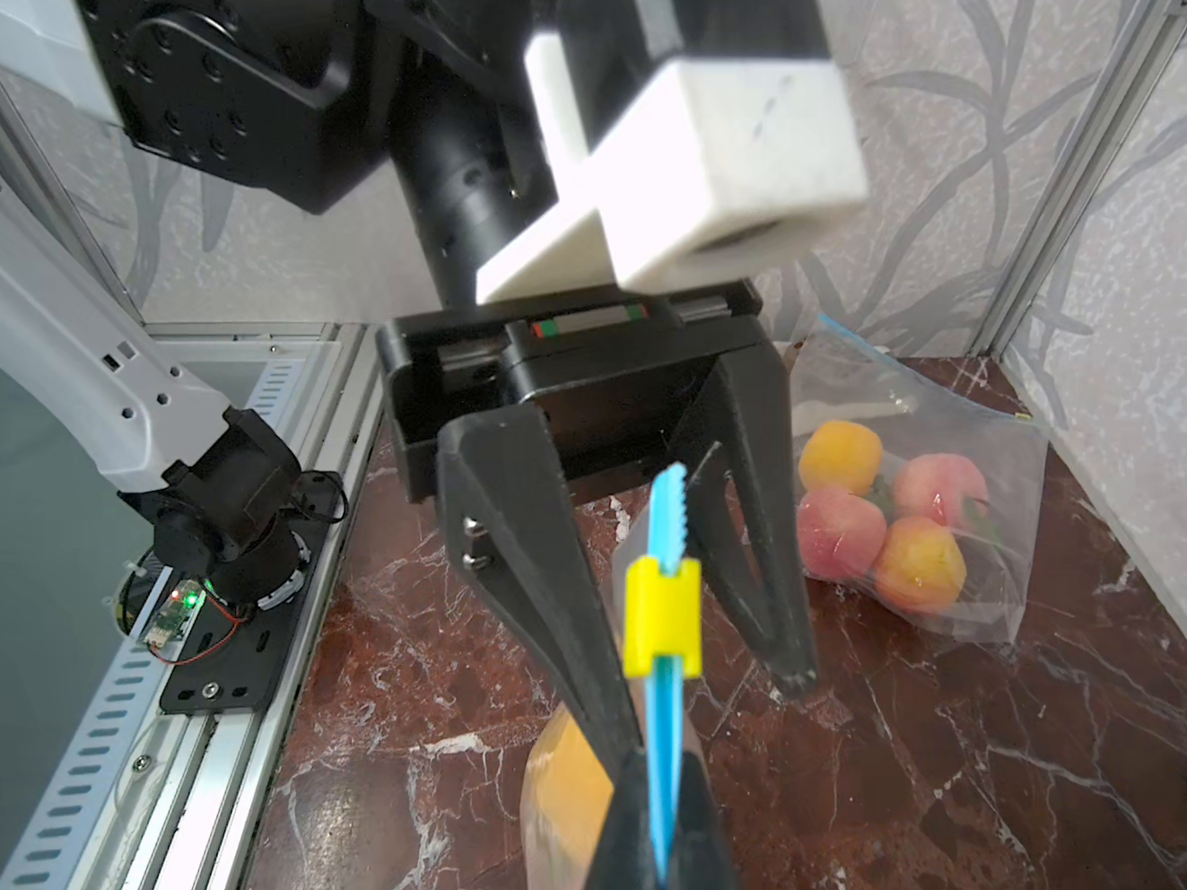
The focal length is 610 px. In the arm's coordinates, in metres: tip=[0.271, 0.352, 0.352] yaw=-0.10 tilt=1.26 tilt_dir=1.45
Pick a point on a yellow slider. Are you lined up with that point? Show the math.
Yellow slider: pixel (659, 606)
Spot straight below the gripper: (659, 775)
Error right in the picture ~ -0.001 m
Error up in the picture ~ 0.013 m
Picture right, in the arm's axes = (cos(yaw), sin(yaw)) = (cos(-0.10), sin(-0.10)) = (0.995, -0.100)
Picture up, in the arm's axes = (-sin(yaw), cos(yaw)) = (0.100, 0.995)
Move = error right * picture right + error up * picture up = -0.001 * (0.995, -0.100) + 0.013 * (0.100, 0.995) = (0.000, 0.013) m
New position = tip + move = (0.271, 0.352) + (0.000, 0.013) = (0.271, 0.365) m
Length of the move = sqrt(0.000**2 + 0.013**2) = 0.013 m
Lined up (within 0.02 m)? 0.013 < 0.02, so yes
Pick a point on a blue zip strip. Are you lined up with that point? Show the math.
Blue zip strip: pixel (666, 532)
Spot straight below the gripper: (659, 775)
Error right in the picture ~ 0.000 m
Error up in the picture ~ 0.024 m
Picture right, in the arm's axes = (cos(yaw), sin(yaw)) = (cos(-0.10), sin(-0.10)) = (0.995, -0.100)
Picture up, in the arm's axes = (-sin(yaw), cos(yaw)) = (0.100, 0.995)
Move = error right * picture right + error up * picture up = 0.000 * (0.995, -0.100) + 0.024 * (0.100, 0.995) = (0.002, 0.024) m
New position = tip + move = (0.271, 0.352) + (0.002, 0.024) = (0.273, 0.376) m
Length of the move = sqrt(0.002**2 + 0.024**2) = 0.024 m
Lined up (within 0.02 m)? 0.024 >= 0.02, so no
